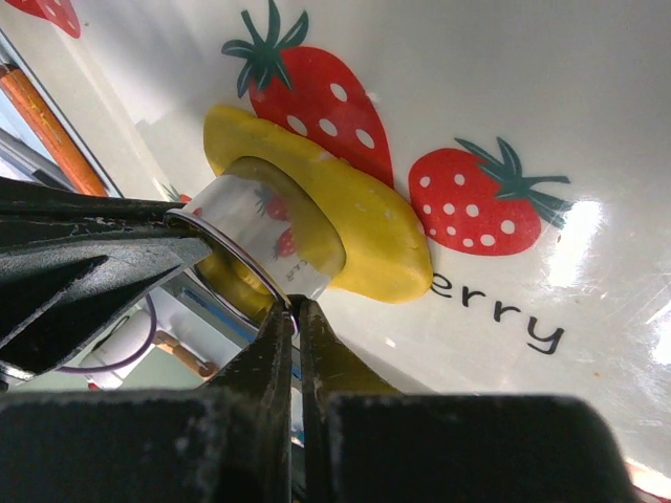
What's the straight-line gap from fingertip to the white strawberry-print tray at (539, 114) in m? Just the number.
0.093
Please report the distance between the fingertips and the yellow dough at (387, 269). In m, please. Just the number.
0.032
